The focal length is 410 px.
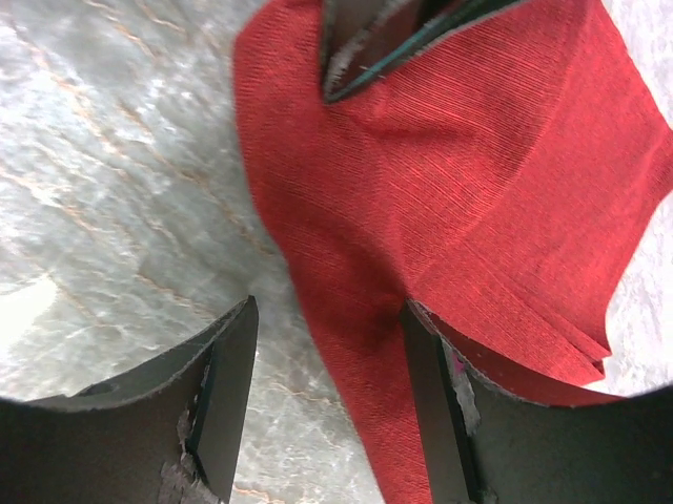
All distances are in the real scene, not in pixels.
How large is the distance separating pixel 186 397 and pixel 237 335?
0.04 m

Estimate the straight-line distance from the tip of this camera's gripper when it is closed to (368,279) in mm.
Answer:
24

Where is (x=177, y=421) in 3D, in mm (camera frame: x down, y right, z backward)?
(31, -29, -75)

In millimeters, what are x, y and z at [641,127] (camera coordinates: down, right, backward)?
(-75, 184, -243)

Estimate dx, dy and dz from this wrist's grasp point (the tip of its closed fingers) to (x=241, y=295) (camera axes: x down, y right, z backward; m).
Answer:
(-0.005, -0.032, -0.002)

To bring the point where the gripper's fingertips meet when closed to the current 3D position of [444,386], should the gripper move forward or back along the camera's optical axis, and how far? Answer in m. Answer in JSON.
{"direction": "back", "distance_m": 0.053}

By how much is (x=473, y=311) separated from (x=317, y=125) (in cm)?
13.1

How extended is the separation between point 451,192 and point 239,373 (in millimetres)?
112

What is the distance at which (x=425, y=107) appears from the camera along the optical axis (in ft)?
0.52

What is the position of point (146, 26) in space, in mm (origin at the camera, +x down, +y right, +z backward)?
(-65, -54, -116)

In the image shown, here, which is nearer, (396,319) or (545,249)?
(396,319)

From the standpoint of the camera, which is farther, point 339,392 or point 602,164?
point 602,164

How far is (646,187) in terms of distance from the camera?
10.42 inches

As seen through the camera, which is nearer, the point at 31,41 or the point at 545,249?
the point at 31,41

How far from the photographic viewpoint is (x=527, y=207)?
0.21m

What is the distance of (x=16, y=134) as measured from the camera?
0.354 ft

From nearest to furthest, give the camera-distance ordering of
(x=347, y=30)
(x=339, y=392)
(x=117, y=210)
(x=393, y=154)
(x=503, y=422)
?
(x=503, y=422)
(x=347, y=30)
(x=117, y=210)
(x=393, y=154)
(x=339, y=392)

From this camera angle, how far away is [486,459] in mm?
71

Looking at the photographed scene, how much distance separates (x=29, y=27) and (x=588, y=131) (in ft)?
0.81

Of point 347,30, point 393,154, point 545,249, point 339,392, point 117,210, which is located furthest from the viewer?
point 545,249

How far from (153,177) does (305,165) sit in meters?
0.05

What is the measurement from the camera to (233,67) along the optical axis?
0.404 ft

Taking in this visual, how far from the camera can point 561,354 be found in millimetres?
251

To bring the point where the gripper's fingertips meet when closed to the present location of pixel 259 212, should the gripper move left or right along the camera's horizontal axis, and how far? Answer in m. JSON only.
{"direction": "left", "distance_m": 0.025}

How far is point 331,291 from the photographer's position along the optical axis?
0.530 feet

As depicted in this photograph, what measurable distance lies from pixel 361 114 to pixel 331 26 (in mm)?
46

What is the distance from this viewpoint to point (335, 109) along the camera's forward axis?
0.463 ft
